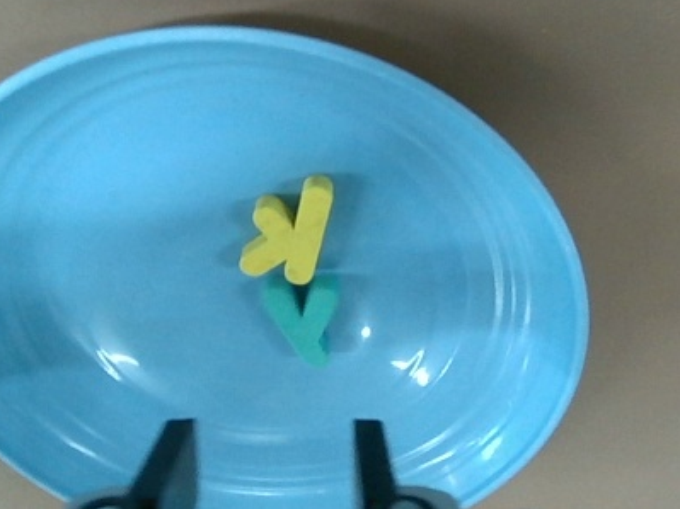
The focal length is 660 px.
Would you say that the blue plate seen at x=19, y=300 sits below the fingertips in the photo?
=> No
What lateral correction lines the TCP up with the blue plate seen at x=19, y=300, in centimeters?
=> Left 8.2cm
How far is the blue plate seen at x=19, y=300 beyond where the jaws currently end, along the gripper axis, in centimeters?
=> Roughly 4.4cm
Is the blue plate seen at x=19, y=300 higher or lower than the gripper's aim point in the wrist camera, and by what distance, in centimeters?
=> Up 2.9cm
